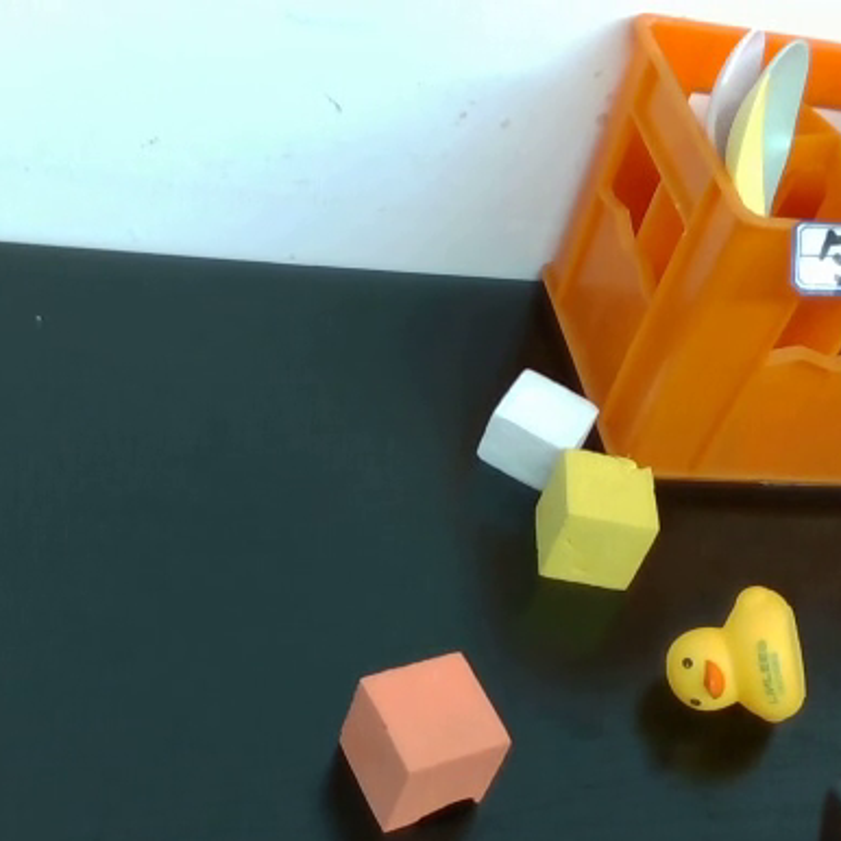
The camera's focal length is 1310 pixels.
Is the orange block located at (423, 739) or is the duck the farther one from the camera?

The duck.

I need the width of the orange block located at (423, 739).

Roughly 2.1 in.

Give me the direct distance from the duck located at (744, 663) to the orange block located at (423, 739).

Roughly 5.4 in.

